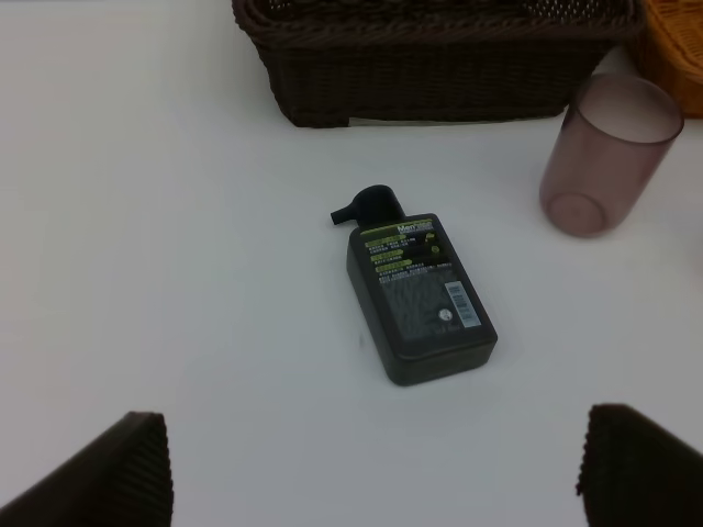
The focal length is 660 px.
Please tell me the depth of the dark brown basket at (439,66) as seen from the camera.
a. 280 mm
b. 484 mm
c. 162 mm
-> b
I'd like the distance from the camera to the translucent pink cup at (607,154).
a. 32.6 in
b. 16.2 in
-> b
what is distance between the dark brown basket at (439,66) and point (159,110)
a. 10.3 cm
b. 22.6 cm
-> b
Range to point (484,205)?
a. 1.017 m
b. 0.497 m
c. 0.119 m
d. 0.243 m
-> b
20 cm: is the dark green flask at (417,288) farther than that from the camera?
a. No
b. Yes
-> b
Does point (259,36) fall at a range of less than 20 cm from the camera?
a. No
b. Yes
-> a
